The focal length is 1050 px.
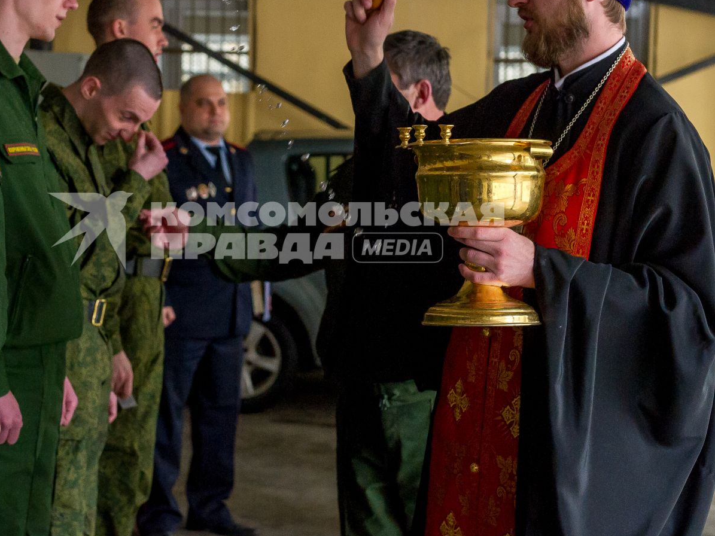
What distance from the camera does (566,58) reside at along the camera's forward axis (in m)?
1.93

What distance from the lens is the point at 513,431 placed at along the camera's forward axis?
1.88m

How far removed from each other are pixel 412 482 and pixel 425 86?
986 millimetres

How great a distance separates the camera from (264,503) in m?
4.61

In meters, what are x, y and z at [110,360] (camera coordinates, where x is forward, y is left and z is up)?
(2.89, 0.68, -0.26)

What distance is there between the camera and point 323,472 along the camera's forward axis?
16.9 feet

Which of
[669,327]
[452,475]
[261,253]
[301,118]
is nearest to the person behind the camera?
[669,327]

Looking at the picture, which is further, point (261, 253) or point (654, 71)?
point (654, 71)

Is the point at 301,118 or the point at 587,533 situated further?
the point at 301,118

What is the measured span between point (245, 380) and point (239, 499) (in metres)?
1.60

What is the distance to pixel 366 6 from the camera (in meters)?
1.93

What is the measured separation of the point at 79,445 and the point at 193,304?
137cm

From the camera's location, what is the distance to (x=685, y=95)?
9.99 m

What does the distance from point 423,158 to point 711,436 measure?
662mm

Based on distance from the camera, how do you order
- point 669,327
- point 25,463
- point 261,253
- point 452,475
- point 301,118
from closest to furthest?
point 669,327 < point 452,475 < point 25,463 < point 261,253 < point 301,118

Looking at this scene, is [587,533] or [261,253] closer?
[587,533]

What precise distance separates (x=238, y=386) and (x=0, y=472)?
1894mm

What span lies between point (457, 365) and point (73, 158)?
1.34m

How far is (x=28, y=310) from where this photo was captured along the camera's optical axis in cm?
232

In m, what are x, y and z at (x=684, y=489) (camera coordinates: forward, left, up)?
(1.79, -0.53, -0.36)

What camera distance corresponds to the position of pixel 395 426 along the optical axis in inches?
102

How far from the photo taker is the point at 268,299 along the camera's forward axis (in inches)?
199

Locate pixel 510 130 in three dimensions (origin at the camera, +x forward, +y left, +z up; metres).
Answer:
(2.07, -0.30, 0.27)
